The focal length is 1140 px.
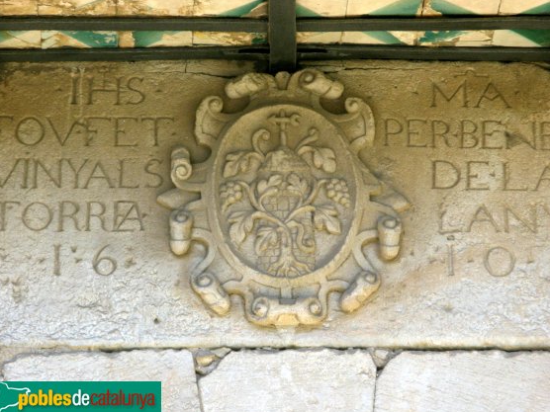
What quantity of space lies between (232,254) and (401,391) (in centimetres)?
77

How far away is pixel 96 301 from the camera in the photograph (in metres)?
4.08

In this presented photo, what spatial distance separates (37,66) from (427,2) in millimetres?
1511

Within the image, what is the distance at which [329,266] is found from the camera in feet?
13.4

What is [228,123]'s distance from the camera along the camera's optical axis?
168 inches

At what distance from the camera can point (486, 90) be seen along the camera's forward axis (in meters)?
4.39

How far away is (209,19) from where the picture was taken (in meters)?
4.13

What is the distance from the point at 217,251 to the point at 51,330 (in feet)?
2.13

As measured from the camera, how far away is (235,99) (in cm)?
434

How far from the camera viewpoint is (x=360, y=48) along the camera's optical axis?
4318mm

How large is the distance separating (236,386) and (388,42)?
4.64ft

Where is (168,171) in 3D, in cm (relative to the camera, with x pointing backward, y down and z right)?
(-426, -13, -40)

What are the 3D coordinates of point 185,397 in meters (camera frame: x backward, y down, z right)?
(-3.95, 0.66, -0.31)

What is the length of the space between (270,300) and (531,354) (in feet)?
3.07

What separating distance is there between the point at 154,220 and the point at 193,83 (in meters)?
0.57

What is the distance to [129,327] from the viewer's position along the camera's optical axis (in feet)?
13.2

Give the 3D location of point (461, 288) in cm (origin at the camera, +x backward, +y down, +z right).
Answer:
(-410, 30, 67)

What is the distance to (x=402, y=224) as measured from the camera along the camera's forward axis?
416 cm
